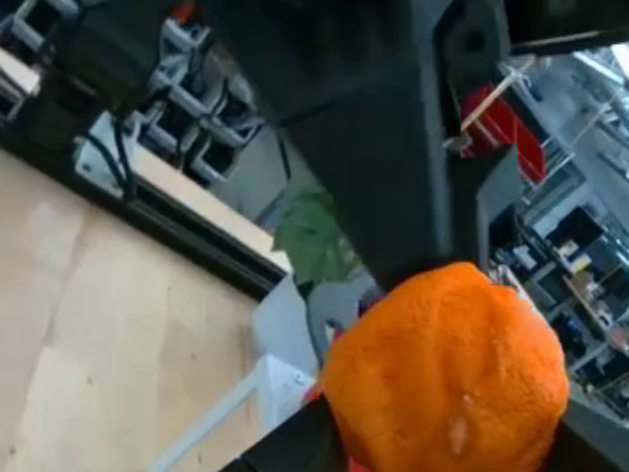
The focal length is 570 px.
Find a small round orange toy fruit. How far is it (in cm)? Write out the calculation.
Pixel: (443, 380)
Endpoints: (361, 465), (542, 320)
Span in the image = √((542 - 361)² + (465 - 320)²) = 232 px
Real span ≈ 3.6 cm
Distance from the camera = focal length · real span / span in the image = 570 · 3.6 / 232 = 8.8 cm
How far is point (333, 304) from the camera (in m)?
0.268
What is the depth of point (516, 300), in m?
0.091
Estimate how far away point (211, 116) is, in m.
2.130
